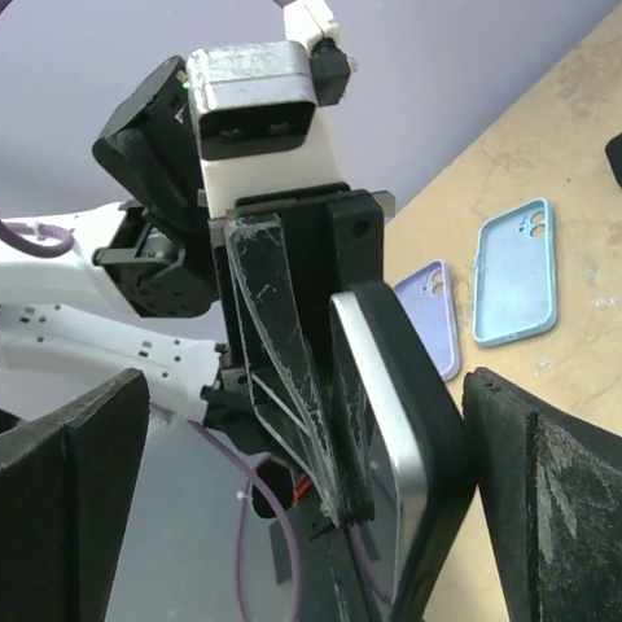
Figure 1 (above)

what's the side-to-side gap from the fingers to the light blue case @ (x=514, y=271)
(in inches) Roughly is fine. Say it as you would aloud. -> Right by seven inches
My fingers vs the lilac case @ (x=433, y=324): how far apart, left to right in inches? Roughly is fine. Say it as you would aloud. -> Right by five inches
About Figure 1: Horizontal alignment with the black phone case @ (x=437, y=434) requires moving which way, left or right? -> Right
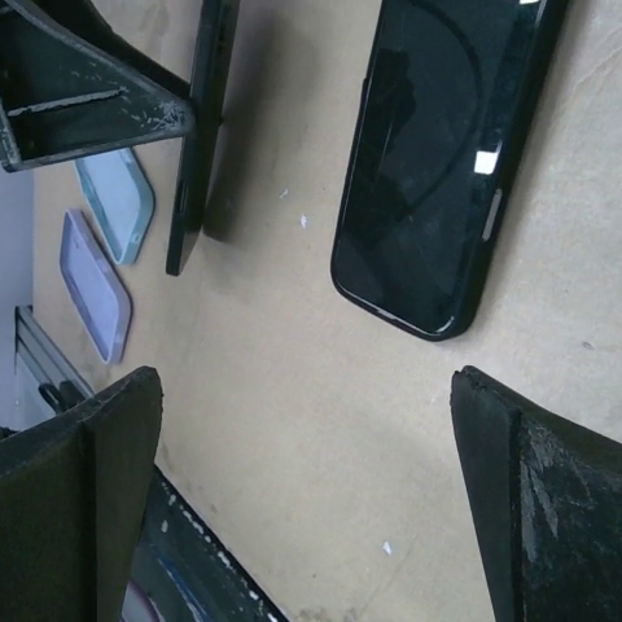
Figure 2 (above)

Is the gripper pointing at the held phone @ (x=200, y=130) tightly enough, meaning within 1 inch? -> No
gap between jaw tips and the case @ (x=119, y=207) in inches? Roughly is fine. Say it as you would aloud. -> Fourteen inches
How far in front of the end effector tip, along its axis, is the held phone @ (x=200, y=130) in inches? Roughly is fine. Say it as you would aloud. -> Six inches
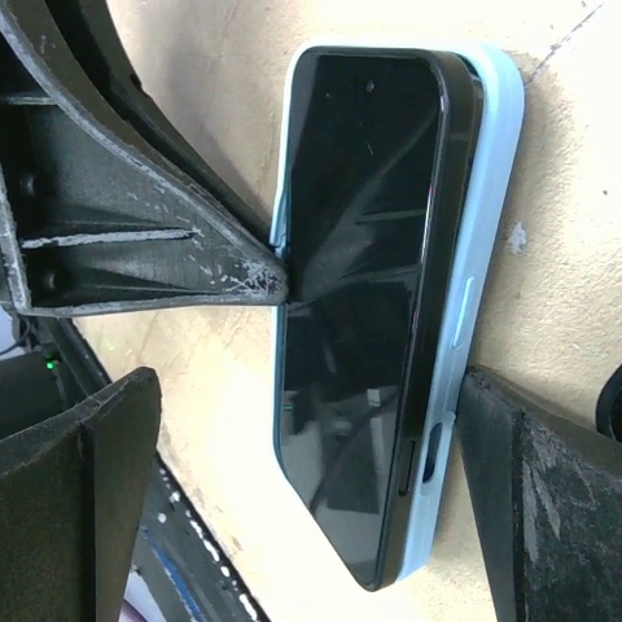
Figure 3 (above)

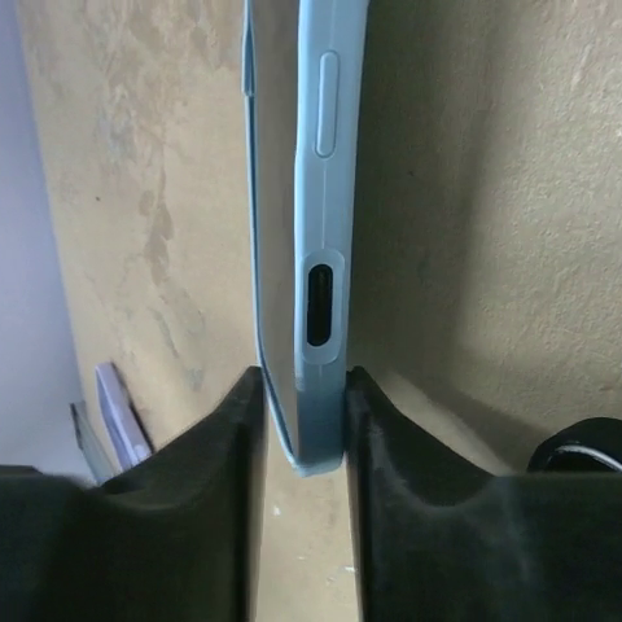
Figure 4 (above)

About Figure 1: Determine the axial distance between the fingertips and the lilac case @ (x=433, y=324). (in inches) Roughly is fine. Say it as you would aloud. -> Eleven inches
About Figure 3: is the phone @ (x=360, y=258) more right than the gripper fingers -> Yes
